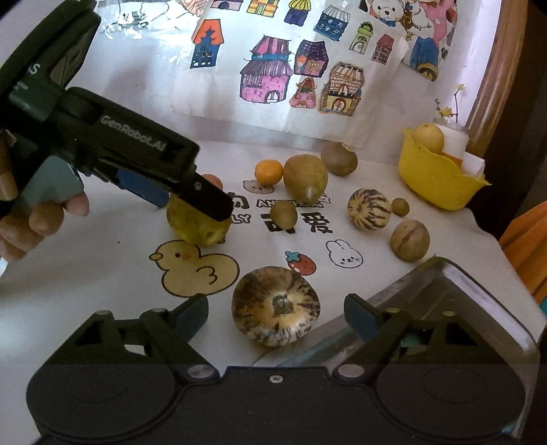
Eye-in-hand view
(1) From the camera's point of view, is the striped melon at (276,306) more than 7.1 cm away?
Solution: Yes
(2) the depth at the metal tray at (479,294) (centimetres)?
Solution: 23.7 cm
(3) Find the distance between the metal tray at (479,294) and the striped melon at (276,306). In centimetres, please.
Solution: 27.1 cm
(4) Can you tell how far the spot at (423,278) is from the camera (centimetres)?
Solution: 24.5 cm
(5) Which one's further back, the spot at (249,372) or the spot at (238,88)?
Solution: The spot at (238,88)
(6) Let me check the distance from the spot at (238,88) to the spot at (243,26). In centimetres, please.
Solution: 10.1 cm
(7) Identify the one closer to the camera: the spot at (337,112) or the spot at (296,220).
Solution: The spot at (296,220)
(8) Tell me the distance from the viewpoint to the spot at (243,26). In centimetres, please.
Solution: 27.1 cm
